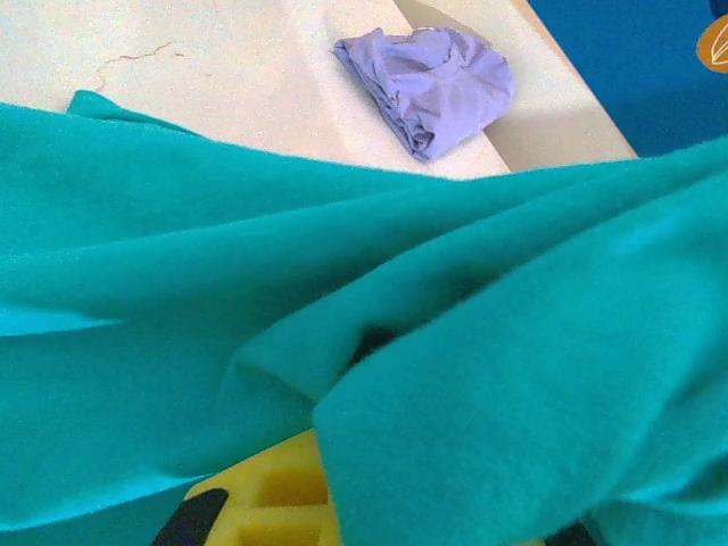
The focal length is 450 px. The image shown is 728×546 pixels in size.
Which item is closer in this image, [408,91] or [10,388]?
[10,388]

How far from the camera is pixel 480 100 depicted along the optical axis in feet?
1.749

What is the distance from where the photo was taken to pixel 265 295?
0.373 feet

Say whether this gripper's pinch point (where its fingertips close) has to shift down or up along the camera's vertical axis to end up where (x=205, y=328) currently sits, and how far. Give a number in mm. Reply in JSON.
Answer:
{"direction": "up", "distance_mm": 19}

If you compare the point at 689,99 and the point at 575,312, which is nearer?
the point at 575,312

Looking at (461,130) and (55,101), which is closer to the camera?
(55,101)

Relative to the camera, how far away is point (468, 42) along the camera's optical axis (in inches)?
23.32

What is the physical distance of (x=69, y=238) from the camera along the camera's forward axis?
189 millimetres

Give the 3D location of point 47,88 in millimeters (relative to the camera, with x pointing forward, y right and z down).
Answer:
(256, -183, -106)

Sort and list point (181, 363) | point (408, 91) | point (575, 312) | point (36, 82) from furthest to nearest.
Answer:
point (408, 91)
point (36, 82)
point (181, 363)
point (575, 312)

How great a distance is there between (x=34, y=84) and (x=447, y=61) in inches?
16.37

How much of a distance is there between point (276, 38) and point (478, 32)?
34.2 cm

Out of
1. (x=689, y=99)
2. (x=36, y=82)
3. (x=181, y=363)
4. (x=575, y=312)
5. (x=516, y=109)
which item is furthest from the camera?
(x=516, y=109)

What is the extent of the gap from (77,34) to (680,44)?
0.603 metres

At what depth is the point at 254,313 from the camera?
119 mm

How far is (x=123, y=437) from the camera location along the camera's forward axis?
0.458 feet

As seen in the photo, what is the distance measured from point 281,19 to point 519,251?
0.451 m

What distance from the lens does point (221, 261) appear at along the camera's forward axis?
113mm

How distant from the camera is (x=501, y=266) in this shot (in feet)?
0.251

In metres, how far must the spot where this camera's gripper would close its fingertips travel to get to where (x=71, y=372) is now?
0.115

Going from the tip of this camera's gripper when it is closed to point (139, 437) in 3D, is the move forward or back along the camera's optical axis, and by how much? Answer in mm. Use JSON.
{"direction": "forward", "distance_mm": 44}

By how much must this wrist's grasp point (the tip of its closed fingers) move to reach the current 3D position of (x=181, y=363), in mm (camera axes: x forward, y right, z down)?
(40, -56, -8)

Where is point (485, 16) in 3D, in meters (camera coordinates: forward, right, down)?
(0.616, 0.167, -0.355)

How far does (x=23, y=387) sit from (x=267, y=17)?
0.394 metres

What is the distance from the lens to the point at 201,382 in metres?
0.130

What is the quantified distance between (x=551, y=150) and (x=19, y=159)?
0.608 metres

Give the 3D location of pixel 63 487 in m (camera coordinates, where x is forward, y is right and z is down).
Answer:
(0.142, -0.097, 0.069)
